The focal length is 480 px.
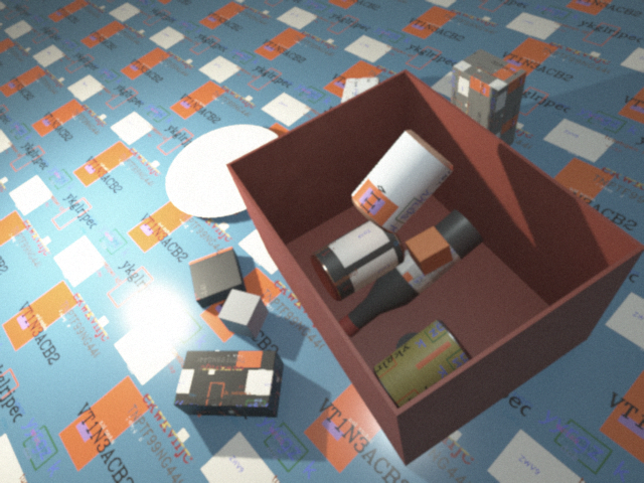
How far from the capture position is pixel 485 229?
734 mm

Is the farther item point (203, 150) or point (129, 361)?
point (203, 150)

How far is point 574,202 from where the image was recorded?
528mm

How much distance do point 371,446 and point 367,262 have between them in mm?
238

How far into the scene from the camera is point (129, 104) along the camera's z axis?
3.845 ft

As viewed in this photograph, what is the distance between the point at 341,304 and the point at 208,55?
2.699 feet

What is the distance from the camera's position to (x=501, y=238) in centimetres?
70.6

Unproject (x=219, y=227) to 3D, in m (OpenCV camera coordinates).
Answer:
(-0.189, -0.025, 0.885)

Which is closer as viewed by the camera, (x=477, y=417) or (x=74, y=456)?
(x=477, y=417)

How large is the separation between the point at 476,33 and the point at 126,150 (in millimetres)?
832

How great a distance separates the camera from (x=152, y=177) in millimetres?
1000

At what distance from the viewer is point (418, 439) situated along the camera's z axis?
53.1 centimetres

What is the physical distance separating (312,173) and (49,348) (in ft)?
1.717

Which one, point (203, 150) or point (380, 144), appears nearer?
point (380, 144)

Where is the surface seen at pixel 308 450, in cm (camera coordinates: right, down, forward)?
(-1.8, 27.5, 63.1)

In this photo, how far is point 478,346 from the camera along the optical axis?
668mm

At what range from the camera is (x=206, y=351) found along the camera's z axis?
27.04 inches

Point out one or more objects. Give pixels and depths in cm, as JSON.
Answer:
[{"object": "box", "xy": [230, 383], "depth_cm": 65.2}, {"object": "block", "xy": [429, 251], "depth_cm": 60.8}, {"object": "can", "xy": [421, 363], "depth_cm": 57.6}, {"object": "bottle", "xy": [411, 276], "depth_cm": 65.8}]
